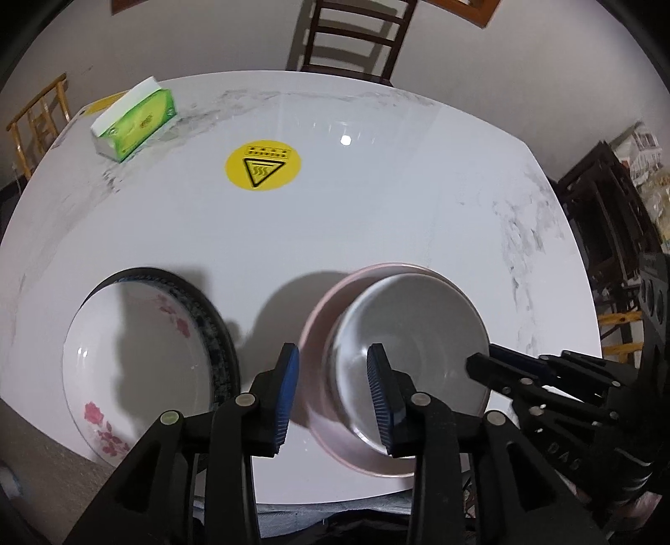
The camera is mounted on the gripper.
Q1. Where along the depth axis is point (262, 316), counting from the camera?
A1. Approximately 23.3 centimetres.

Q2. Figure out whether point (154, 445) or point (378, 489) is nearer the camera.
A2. Should be point (154, 445).

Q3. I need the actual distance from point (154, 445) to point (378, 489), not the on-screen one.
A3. I get 22.9 centimetres.

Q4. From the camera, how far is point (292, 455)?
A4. Point (292, 455) sits about 19.3 centimetres away.

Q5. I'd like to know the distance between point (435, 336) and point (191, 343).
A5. Estimated: 19.0 centimetres.

